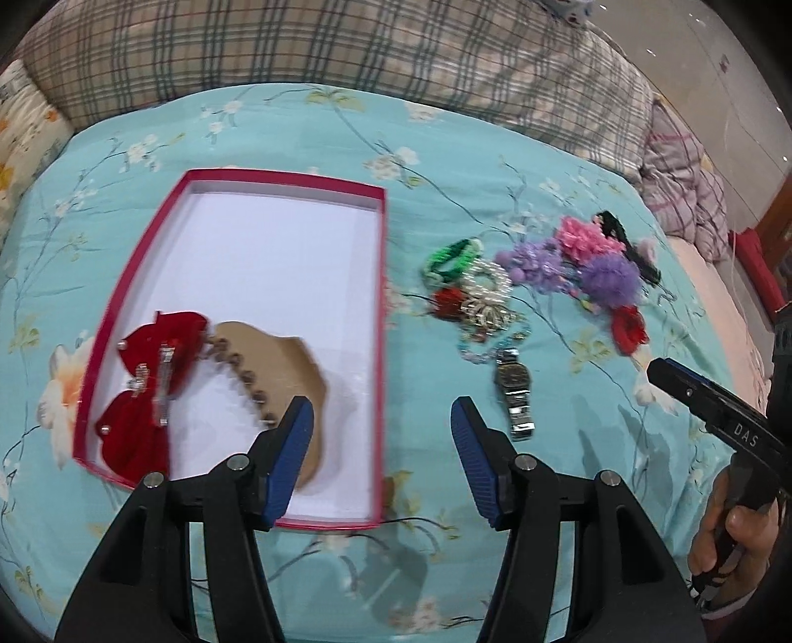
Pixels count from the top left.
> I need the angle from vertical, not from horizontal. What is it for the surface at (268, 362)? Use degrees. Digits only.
83
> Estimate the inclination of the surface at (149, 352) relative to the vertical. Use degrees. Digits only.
69
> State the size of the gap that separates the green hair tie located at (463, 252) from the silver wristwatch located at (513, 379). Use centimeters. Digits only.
7.3
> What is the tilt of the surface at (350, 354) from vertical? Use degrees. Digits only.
90
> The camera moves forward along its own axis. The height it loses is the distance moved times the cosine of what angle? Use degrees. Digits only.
33
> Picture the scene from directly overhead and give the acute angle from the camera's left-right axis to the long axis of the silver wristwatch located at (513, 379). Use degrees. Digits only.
87
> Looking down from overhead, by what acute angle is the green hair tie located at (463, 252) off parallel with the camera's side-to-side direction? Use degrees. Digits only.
52
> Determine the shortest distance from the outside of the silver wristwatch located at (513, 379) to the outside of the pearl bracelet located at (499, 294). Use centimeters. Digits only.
4.2
